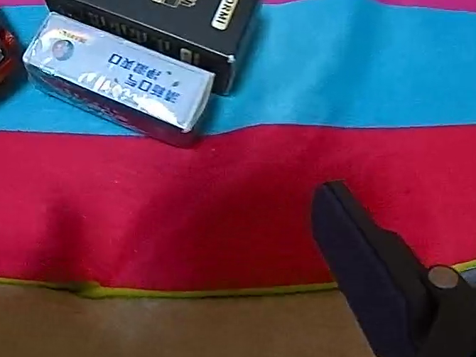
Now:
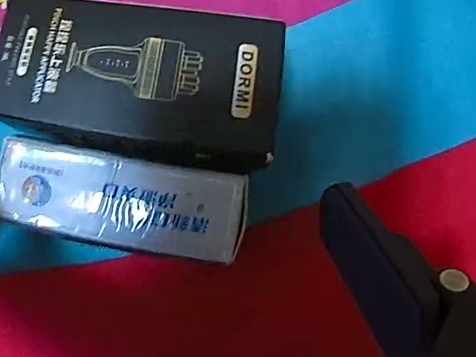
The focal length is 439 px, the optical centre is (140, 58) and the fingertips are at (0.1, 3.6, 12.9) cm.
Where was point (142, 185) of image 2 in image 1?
[139, 60]
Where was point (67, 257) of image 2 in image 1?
[61, 126]
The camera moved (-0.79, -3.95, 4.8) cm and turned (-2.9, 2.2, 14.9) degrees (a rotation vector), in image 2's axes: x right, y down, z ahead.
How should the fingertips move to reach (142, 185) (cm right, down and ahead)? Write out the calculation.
In image 1: (139, 60)
Lens distortion: small
With the camera's turn undone = (139, 60) rotated by (2.9, -2.2, -14.9) degrees = (120, 40)
Disparity in y = 40 − 185 = -145 px
Pixels from centre = 40 − 58 = -18 px
Depth = (focal length × move down − pixels from centre × move ahead) / disparity = (439 × (-3.95) − (-18) × 4.8) / (-145) = (-1734.05 − (-86.4)) / (-145) = -1647.65 / (-145) = 11.4 cm
Right of the camera = (x − centre x) × depth / focal length = (142 − 140) × 11.4 / 439 = 0.1 cm
Down from the camera = (y − centre y) × depth / focal length = (185 − 58) × 11.4 / 439 = 3.3 cm
Offset = (right, down, depth) − fingertips = (0.1, 3.3, 11.4) − (0.1, 3.6, 12.9) = (0.0, -0.3, -1.5) cm
Between the fingers? yes
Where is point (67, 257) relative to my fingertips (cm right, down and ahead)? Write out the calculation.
In image 1: (61, 126)
Lens distortion: too large to triangulate
Depth ≈ 13.7 cm
Right of the camera ≈ -2.5 cm
Down from the camera ≈ 6.8 cm
Offset = (right, down, depth) − fingertips = (-2.5, 6.8, 13.7) − (0.1, 3.6, 12.9) = (-2.6, 3.2, 0.8) cm
Between the fingers? no
